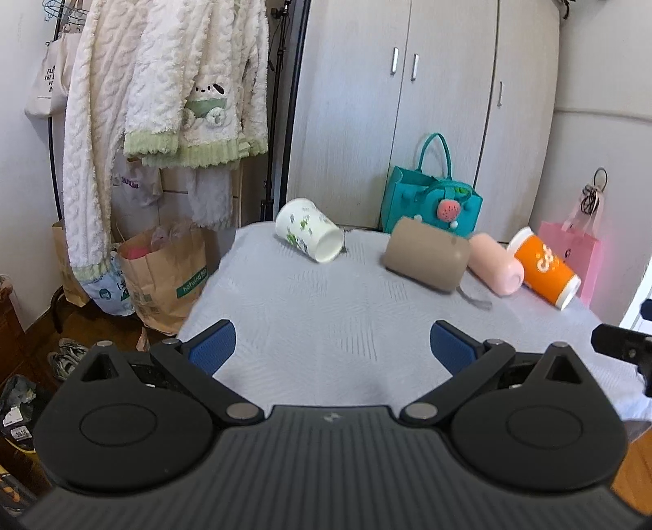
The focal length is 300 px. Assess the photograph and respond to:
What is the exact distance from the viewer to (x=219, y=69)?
564 mm

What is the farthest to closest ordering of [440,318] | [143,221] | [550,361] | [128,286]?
[143,221]
[128,286]
[440,318]
[550,361]

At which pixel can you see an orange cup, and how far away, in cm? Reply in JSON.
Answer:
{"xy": [544, 267], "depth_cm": 39.5}

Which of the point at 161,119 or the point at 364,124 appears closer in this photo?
the point at 161,119

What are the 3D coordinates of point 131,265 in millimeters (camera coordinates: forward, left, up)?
(794, 615, -42)

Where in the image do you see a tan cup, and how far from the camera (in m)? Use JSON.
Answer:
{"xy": [426, 260], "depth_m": 0.373}

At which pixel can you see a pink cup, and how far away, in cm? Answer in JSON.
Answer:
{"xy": [495, 269], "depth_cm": 38.9}

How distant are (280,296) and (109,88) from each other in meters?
0.738

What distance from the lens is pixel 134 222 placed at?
1161 mm

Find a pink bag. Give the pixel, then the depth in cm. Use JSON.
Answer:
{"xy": [571, 253], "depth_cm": 81.6}

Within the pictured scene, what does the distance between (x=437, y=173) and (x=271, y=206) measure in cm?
70.8

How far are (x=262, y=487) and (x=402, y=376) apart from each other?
0.231 m

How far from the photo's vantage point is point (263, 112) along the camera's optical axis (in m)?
0.852

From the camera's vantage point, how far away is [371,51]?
0.832 metres

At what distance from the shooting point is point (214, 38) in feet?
1.725

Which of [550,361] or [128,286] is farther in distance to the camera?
[128,286]

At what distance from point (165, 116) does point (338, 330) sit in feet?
1.633

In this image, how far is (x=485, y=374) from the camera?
0.071 meters

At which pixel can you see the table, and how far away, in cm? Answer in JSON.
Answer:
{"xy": [326, 310], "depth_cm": 32.2}

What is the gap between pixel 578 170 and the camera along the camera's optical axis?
85.7 centimetres

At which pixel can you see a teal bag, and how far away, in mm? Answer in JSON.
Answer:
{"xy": [432, 200], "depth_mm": 854}

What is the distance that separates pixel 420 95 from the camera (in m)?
0.908

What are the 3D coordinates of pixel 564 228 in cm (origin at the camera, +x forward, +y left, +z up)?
(86.6, -85.9, 8.5)
